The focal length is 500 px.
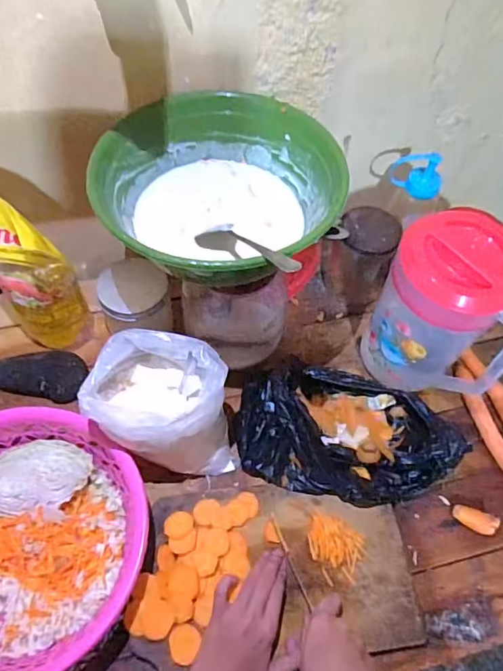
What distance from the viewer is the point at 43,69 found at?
0.518 meters

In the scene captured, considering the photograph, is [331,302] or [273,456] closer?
[273,456]

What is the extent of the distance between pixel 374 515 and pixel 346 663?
0.183 meters

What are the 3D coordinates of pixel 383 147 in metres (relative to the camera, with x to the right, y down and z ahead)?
(0.190, -0.271, 0.717)

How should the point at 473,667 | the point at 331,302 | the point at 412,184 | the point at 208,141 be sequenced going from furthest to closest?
the point at 473,667, the point at 331,302, the point at 412,184, the point at 208,141

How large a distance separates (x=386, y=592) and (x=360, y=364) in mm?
285

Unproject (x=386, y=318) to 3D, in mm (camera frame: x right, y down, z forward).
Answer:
(157, -19, 582)

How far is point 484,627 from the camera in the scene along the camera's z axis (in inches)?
20.97

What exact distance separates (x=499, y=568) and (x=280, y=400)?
314mm

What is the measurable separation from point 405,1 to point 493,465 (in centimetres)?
55.4

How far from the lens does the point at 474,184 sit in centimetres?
80.3

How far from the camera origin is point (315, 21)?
21.50 inches

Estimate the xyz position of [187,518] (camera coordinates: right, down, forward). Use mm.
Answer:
(-72, 205, 558)

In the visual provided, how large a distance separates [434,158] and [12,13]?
0.494 metres

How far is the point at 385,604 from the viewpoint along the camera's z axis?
1.718ft

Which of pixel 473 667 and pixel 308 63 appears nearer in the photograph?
pixel 308 63

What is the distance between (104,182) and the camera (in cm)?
48.8

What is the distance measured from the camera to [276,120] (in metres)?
0.554

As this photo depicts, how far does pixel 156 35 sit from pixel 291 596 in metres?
0.611

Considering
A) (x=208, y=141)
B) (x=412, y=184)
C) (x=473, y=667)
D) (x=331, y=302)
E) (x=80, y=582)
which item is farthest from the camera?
(x=473, y=667)

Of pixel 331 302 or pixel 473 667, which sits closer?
pixel 331 302

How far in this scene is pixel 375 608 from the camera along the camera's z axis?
0.521m

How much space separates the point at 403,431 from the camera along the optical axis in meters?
0.624
